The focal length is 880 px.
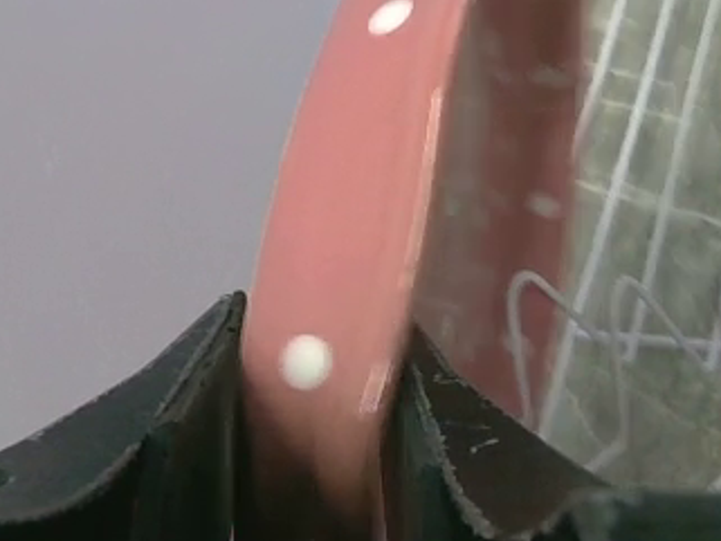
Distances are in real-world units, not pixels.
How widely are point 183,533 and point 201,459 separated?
0.01 metres

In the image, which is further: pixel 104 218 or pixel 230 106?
pixel 230 106

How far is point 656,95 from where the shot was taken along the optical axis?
0.39 m

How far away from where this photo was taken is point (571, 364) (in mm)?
338

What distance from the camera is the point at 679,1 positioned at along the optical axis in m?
0.41

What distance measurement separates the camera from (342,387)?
120mm

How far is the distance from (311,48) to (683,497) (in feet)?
1.02

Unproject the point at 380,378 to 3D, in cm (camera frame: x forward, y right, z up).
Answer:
(11.8, 0.3, -1.4)

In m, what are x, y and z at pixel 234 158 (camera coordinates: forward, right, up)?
(0.308, -0.044, 0.040)

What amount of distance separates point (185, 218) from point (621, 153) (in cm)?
19.4

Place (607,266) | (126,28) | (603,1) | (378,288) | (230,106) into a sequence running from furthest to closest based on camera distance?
(603,1), (607,266), (230,106), (126,28), (378,288)

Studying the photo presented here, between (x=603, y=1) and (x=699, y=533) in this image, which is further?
(x=603, y=1)

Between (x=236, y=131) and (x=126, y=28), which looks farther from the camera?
(x=236, y=131)

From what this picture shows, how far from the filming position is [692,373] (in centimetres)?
31.2

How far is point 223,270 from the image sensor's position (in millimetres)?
310

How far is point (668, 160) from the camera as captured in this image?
36.7cm

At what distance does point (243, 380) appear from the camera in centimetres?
12.9

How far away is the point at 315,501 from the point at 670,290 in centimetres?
24.7

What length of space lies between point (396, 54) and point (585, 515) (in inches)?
3.97

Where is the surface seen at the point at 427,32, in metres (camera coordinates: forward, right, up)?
(0.127, 0.010, 0.035)

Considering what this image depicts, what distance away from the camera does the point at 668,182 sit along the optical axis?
36.1cm

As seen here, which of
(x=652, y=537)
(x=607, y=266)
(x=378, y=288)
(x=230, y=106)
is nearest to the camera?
(x=652, y=537)

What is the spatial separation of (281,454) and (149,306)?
176 millimetres
